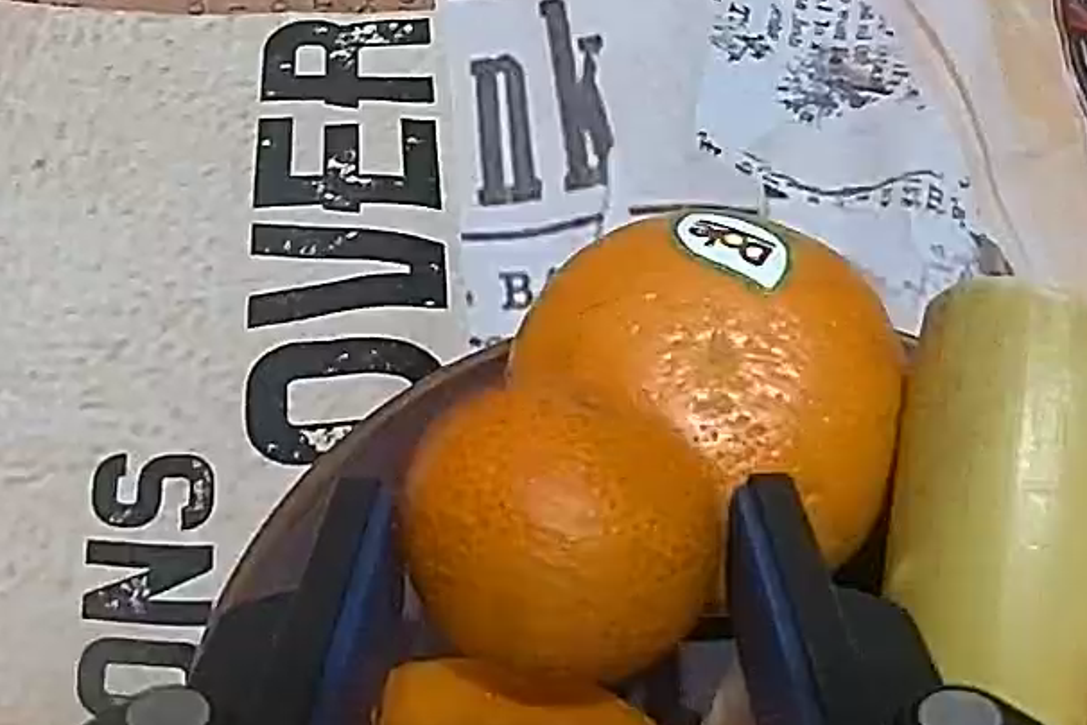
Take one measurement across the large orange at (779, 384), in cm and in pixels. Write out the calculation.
Real size ≈ 5.8 cm
Edge pixels: (580, 253), (891, 458)
Apparent size = √((891 − 580)² + (458 − 253)²) = 372 px
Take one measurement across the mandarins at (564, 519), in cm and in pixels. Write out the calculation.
Real size ≈ 3.0 cm
Edge pixels: (523, 675), (596, 403)
Apparent size = √((596 − 523)² + (675 − 403)²) = 282 px
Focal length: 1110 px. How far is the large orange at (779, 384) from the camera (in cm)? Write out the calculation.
Distance from the camera = focal length × real size / apparent size = 1110 × 5.8 / 372 = 17.3 cm
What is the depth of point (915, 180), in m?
0.25
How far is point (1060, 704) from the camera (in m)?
0.13
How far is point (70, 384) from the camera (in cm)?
19.5
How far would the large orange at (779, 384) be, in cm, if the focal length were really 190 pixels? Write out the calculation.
Distance from the camera = focal length × real size / apparent size = 190 × 5.8 / 372 = 3.0 cm
